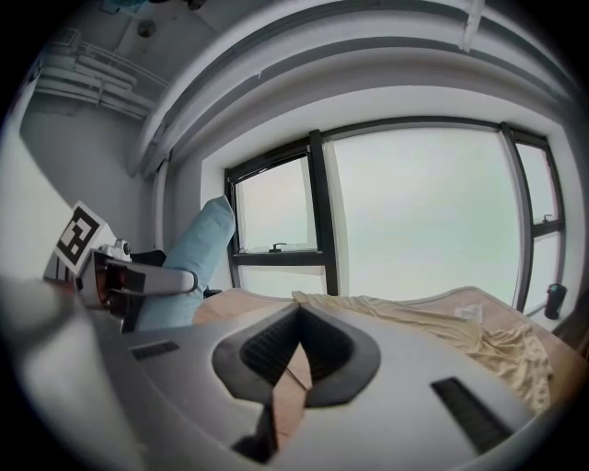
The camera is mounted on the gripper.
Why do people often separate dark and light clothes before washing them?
They do it so that dye from the dark clothes doesn't stain the light ones.
Which has the larger depth value, the surface at [263, 225] or the surface at [341, 315]? Answer in a sentence.
Out of the surface at [263, 225] and the surface at [341, 315], the one further from the camera is the surface at [263, 225].
What's the distance between the surface at [263, 225] and the surface at [352, 173]? Answer in a sentence.
The actual distance between the surface at [263, 225] and the surface at [352, 173] is close to 808 mm.
Estimate the camera's range to the surface at [380, 129]. Answer in a sentence.
Looking through the camera, the surface at [380, 129] is about 752 mm away.
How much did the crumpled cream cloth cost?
Can't tell from the photo.
Check whether the point at [195, 262] lies at a greater depth than the surface at [352, 173]. Reply YES or NO.
NO
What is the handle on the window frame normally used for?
Opening and closing the window.
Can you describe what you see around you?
I see a room with large dark-framed windows and white pipes running along the ceiling. In front of my gripper there is a surface with a crumpled cream cloth on it. A light blue object is being held up at the left, near a black-and-white square marker.
